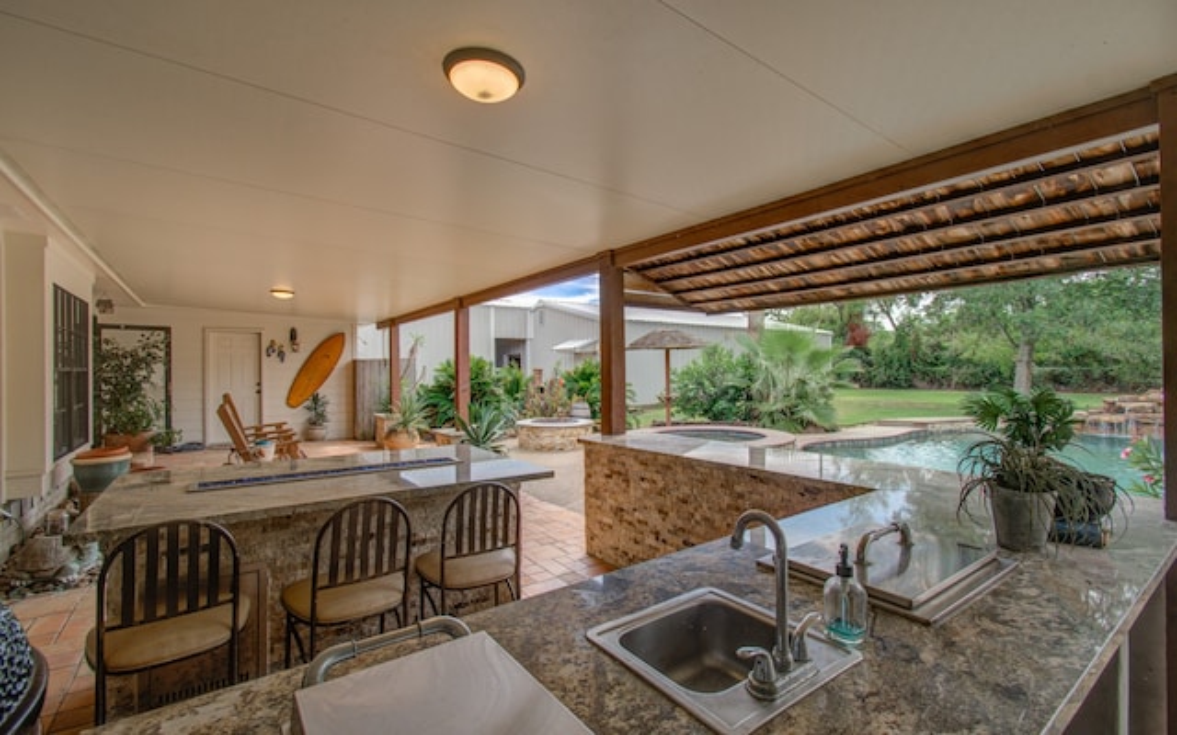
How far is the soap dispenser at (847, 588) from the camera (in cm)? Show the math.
Edges: (845, 543), (844, 644)
Physical span ≈ 23.2 cm
Apparent span = sqrt((845 - 844)^2 + (644 - 543)^2) = 101 px
Focal length ≈ 530 px
Distance = focal length * physical span / apparent span = 530 * 23.2 / 101 = 121.7 cm
